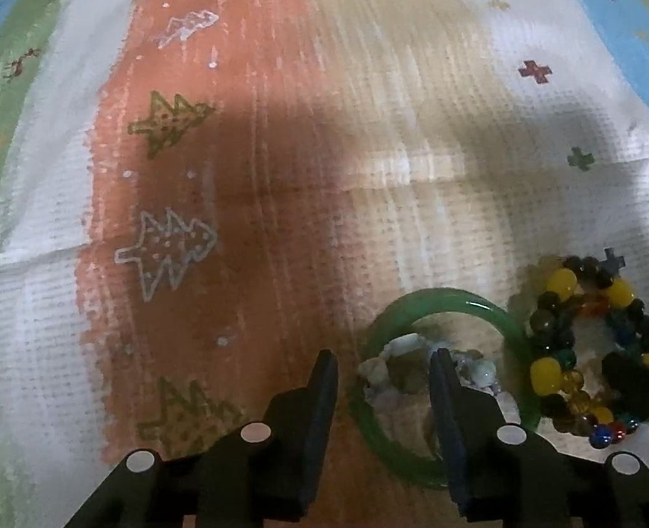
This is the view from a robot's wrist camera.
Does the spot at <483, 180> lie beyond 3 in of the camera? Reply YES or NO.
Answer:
YES
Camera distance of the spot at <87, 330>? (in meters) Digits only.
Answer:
0.133
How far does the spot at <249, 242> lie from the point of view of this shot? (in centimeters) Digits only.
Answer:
14.4
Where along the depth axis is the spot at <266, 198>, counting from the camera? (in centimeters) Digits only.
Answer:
14.9
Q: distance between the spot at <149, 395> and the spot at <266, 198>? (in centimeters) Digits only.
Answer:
8.7
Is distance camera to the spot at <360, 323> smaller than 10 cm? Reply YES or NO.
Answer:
NO
